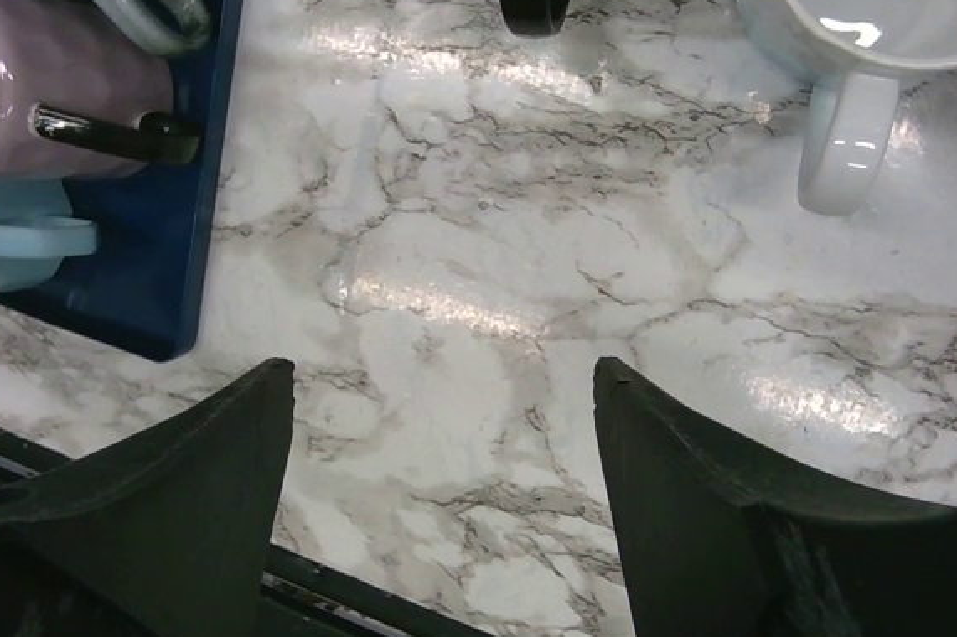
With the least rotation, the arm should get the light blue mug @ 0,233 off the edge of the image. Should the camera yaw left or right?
right
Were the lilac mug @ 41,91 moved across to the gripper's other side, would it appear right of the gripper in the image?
yes
